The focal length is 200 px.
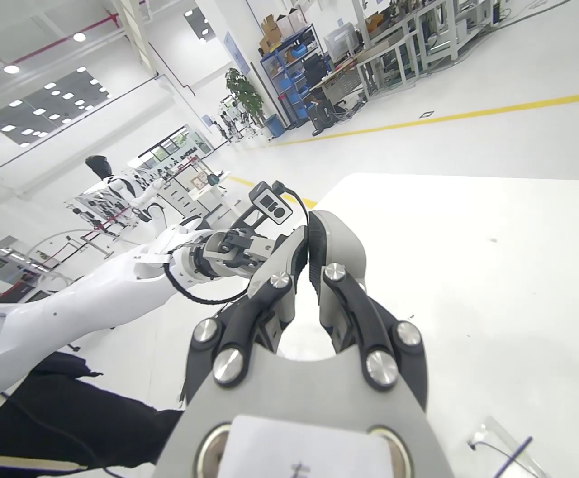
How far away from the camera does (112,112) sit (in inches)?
184.72

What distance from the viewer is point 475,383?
10.09 inches

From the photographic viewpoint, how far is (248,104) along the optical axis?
195.49 inches

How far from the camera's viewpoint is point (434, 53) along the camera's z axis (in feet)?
9.96

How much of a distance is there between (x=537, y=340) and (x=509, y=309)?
0.04 meters

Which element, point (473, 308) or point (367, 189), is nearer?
point (473, 308)

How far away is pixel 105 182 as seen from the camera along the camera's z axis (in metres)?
2.22

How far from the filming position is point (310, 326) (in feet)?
1.40

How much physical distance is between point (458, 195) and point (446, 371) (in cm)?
36.7

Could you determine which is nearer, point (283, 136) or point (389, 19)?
point (389, 19)

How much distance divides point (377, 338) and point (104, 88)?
7.28m

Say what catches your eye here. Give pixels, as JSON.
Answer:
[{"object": "thin dark strand", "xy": [519, 447]}]

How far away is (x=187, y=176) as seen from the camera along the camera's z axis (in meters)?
3.08

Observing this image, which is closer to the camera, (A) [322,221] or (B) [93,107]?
(A) [322,221]

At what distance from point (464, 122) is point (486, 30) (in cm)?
268.7

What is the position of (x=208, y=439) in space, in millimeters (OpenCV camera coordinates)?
(-23, 50, 46)

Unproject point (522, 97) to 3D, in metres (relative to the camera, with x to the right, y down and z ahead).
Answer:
(1.814, -1.057, 1.693)

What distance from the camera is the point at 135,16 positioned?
13.411ft
